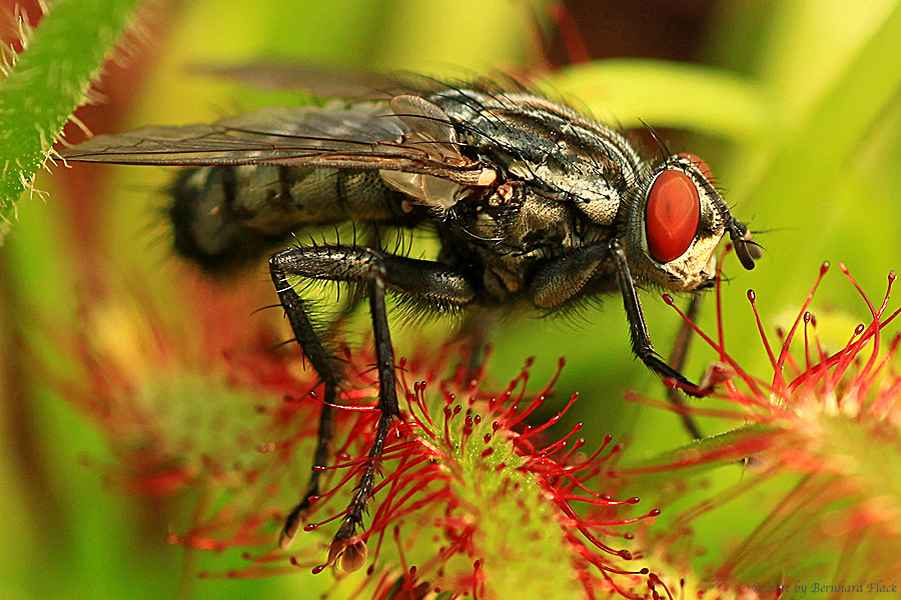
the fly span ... 1.2 cm
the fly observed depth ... 2.5 cm
